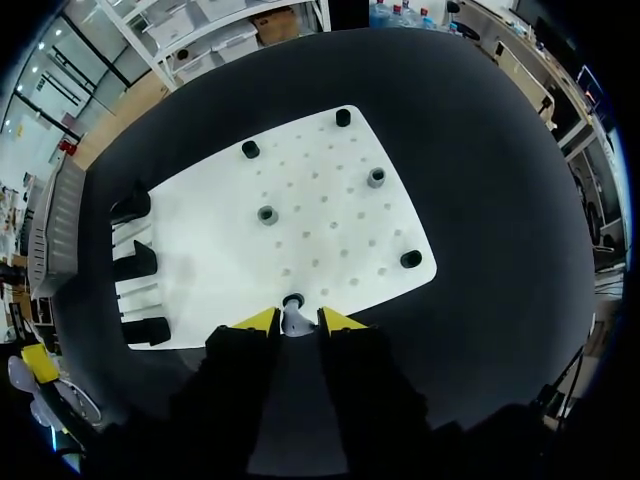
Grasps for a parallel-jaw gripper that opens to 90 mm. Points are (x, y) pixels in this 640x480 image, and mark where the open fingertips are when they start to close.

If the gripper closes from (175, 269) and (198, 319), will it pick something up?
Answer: No

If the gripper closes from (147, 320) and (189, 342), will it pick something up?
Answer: Yes

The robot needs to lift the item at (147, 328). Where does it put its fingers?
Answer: [[160, 293], [179, 362]]

